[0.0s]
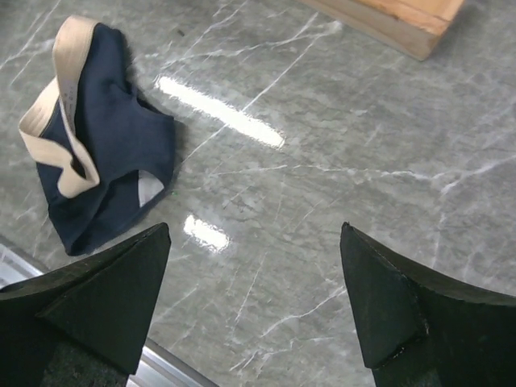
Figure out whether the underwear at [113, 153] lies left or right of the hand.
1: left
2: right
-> 1
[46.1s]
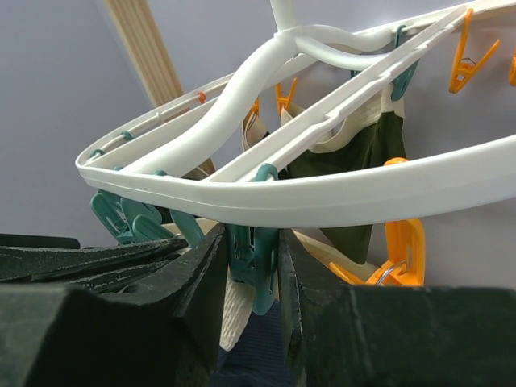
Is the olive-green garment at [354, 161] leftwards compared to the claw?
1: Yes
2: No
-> 2
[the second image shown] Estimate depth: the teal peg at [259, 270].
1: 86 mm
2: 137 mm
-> 2
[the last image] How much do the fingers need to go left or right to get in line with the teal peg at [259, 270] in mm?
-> right: 3 mm
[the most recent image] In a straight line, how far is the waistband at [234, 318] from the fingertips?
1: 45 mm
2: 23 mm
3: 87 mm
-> 1
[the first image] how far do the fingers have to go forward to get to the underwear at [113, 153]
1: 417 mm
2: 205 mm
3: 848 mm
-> 2
